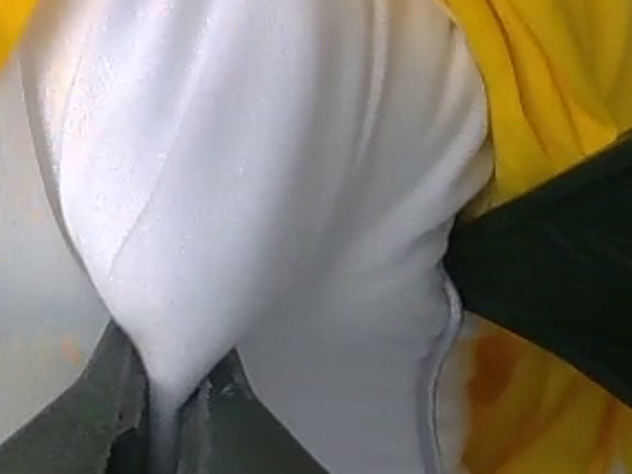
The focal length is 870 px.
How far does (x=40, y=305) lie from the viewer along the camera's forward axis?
130mm

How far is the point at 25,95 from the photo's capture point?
0.427ft

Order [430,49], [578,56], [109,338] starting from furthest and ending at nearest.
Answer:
[578,56], [430,49], [109,338]

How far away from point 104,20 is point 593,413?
5.50 inches

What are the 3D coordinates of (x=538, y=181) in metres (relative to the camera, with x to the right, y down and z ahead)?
(0.041, -0.010, 0.167)

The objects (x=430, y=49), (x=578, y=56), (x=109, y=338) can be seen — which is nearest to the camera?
(x=109, y=338)

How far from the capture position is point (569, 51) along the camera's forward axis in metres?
0.167

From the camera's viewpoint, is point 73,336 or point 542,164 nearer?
point 73,336

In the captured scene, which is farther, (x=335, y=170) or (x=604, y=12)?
(x=604, y=12)

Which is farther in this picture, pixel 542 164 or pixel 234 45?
pixel 542 164

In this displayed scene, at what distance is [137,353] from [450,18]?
8.1 cm

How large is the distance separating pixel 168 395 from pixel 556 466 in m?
0.124

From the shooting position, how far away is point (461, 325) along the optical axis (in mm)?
174

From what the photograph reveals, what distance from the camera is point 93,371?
0.111 meters

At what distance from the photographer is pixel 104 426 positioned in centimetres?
9.3

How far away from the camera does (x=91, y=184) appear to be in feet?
0.402

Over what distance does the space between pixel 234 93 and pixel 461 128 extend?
0.156 ft

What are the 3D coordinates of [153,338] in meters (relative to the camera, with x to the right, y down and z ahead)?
(-0.023, 0.014, 0.118)

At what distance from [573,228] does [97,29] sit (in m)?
0.086

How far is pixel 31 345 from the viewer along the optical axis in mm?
131

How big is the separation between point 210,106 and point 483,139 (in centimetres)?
5.7

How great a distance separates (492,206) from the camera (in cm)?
16.7

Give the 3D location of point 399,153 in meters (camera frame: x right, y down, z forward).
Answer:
(0.014, -0.014, 0.148)
